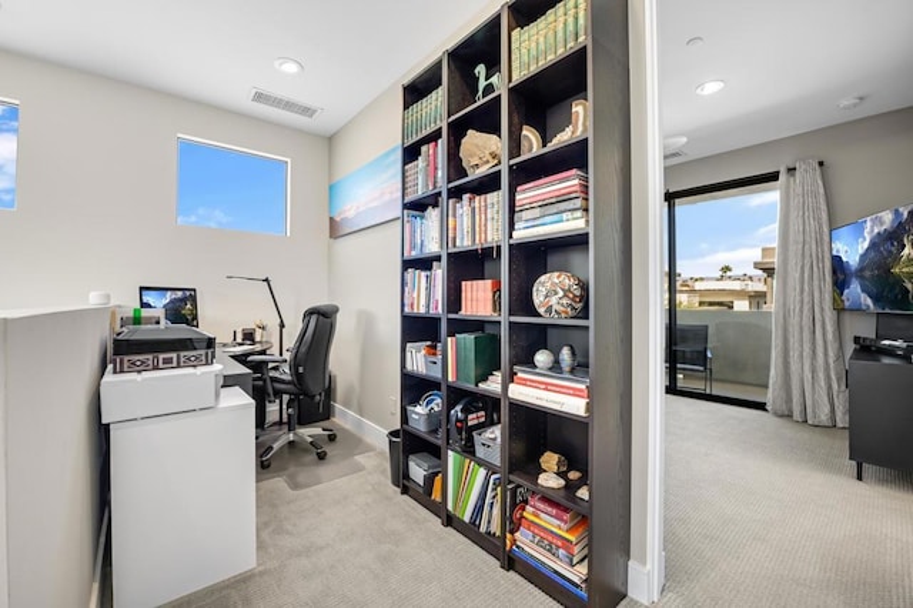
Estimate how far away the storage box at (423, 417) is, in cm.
212.7
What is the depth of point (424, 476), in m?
2.125
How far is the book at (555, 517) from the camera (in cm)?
145.8
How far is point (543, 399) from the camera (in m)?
1.470
